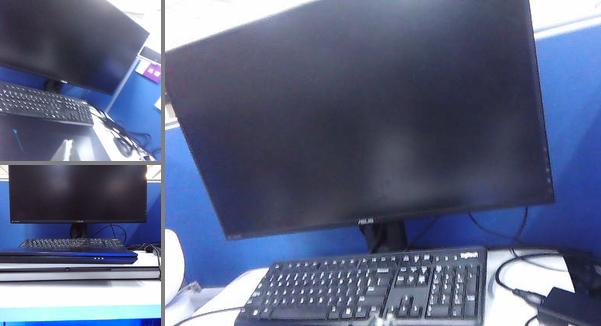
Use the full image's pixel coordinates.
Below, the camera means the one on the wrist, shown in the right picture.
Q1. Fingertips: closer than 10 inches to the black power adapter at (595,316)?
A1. no

